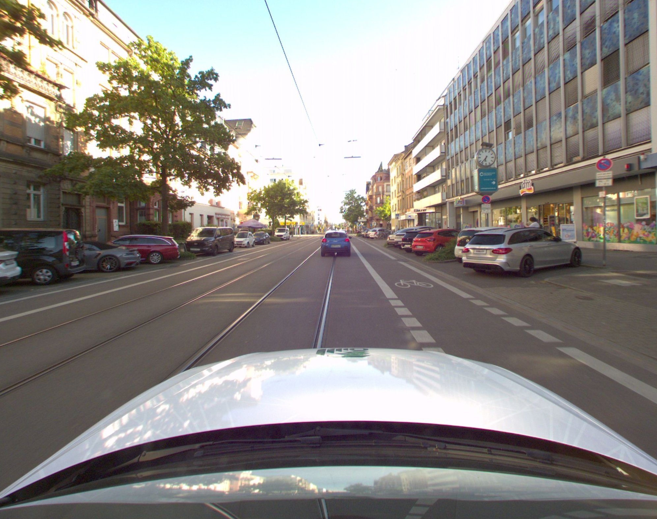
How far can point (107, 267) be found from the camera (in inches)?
537

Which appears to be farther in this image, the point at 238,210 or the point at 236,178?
the point at 238,210

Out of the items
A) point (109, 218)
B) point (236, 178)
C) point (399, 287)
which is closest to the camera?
point (399, 287)

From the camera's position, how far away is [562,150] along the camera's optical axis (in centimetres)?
1685

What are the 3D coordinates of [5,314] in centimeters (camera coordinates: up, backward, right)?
(-106, -676, -650)

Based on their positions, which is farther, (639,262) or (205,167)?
(205,167)

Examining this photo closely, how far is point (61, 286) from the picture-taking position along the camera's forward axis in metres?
10.4

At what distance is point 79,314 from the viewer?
21.5ft

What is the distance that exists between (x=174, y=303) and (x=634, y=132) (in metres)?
18.2

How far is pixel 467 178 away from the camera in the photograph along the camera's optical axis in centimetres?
2979

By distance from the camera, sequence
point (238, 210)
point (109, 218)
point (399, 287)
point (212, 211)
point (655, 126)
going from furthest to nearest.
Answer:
point (238, 210) > point (212, 211) > point (109, 218) > point (655, 126) > point (399, 287)

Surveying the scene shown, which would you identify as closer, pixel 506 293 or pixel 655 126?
pixel 506 293

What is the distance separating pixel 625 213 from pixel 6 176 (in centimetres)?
2951

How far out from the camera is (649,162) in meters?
11.5

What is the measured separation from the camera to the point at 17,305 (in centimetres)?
763

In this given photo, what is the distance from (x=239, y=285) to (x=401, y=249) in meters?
16.1

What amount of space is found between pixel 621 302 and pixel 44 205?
24438mm

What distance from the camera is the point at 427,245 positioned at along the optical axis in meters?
16.3

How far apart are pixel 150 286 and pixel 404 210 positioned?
5596 centimetres

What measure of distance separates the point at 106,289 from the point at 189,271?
3866 millimetres

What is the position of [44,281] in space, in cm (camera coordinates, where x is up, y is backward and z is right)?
(-66, -1056, -902)

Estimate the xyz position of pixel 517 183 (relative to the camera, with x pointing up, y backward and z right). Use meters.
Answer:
(5.23, -21.36, 13.13)

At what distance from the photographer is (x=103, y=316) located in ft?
20.7
